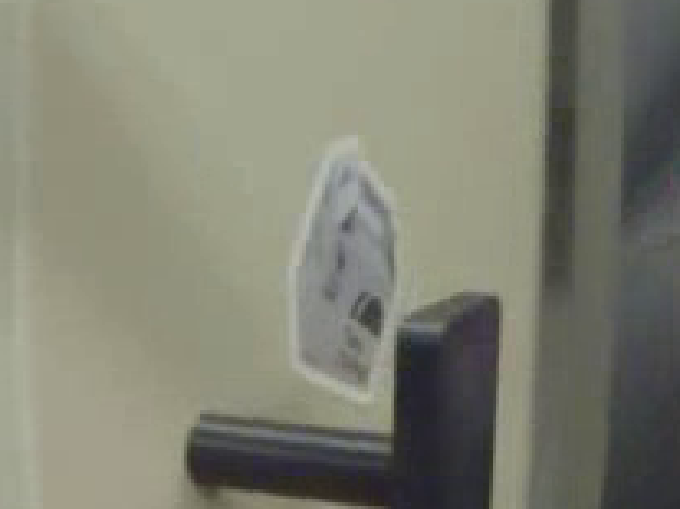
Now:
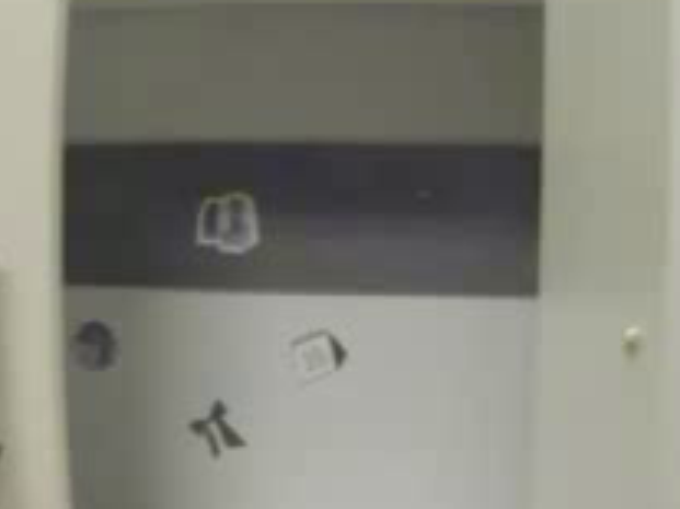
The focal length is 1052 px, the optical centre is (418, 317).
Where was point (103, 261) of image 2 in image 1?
out of view
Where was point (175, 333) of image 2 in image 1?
hidden
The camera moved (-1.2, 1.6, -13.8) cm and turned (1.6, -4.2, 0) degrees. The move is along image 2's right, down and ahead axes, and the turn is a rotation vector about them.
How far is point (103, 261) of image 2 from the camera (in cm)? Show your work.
Match in image 1: out of view, so can't triangulate
Depth by eye ≈ 83.3 cm
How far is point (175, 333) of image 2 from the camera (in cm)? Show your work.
Match in image 1: hidden, so can't triangulate
Depth by eye ≈ 83.9 cm
